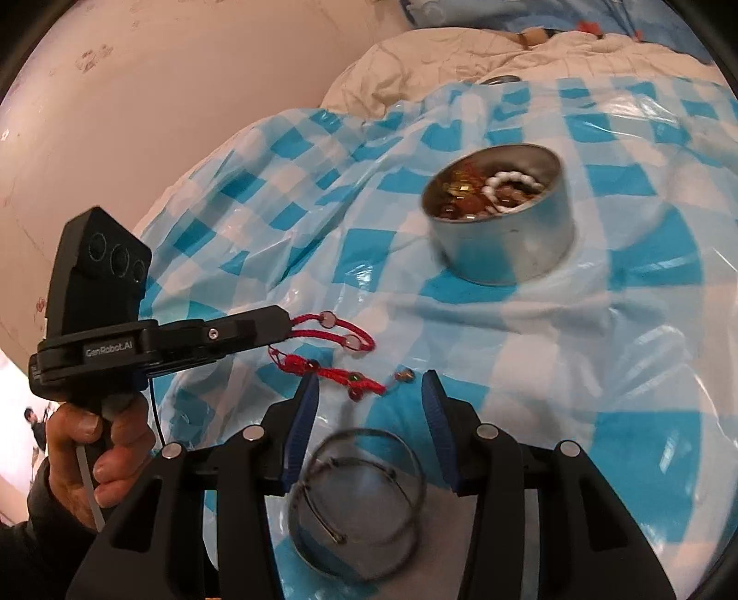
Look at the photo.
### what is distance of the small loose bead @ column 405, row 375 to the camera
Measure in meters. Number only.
0.153

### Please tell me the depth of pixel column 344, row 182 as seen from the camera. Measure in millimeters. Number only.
327

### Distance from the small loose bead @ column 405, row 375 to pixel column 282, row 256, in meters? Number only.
0.214

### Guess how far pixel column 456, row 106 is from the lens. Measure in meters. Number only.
0.300

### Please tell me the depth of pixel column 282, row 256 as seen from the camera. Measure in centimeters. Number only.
30.5

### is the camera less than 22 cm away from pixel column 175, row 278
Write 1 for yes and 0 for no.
0

